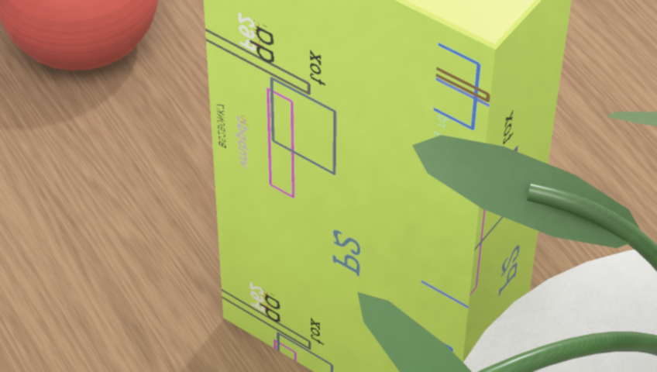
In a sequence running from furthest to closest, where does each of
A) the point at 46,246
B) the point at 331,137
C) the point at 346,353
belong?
the point at 46,246
the point at 346,353
the point at 331,137

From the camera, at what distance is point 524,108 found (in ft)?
1.57

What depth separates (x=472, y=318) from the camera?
0.52 m

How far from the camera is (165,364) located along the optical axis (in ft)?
1.96

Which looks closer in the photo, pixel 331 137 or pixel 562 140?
pixel 331 137

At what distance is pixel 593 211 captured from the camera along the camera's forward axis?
14.72 inches

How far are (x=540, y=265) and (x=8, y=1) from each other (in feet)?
0.68

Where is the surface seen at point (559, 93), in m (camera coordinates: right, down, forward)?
(0.085, -0.034, 0.677)

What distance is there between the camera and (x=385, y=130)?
1.597ft

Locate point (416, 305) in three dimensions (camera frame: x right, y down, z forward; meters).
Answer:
(0.025, 0.035, 0.532)

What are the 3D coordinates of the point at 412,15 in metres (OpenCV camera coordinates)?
(0.021, -0.042, 0.450)

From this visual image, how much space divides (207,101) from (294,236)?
0.14 meters

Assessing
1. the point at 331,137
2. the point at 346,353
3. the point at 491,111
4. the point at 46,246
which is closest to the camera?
the point at 491,111

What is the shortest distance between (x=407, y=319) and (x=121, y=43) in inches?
13.40

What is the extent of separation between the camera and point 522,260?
21.25 inches

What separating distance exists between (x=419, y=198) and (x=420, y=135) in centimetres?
2.5

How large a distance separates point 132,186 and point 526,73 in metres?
0.22

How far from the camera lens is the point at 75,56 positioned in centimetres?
65.6

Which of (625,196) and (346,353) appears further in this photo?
(625,196)

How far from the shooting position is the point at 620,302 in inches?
18.19

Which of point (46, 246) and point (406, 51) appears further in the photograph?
point (46, 246)

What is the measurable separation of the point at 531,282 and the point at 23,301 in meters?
0.17

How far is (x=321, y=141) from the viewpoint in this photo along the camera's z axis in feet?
1.67
